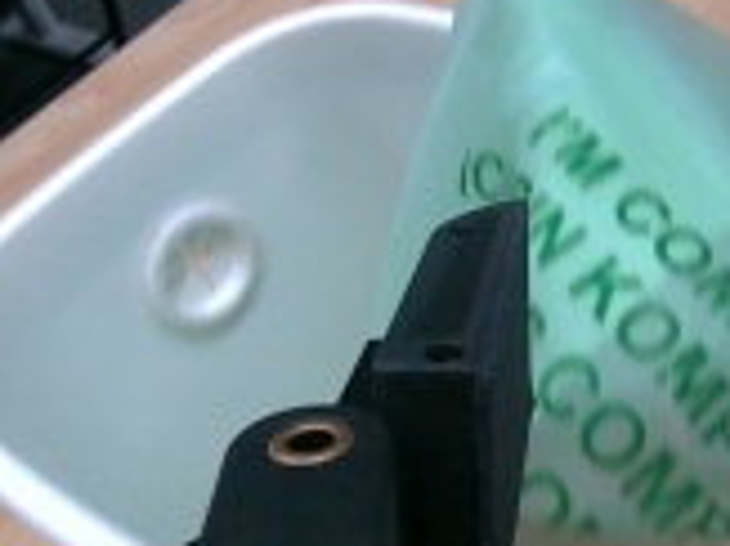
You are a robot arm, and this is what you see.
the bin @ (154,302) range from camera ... 231 mm
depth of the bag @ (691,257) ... 124 mm
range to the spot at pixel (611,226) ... 129 mm
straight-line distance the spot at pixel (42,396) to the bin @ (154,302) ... 33 mm
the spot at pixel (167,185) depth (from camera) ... 228 mm
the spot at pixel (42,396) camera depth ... 208 mm
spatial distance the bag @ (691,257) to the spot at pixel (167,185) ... 135 mm
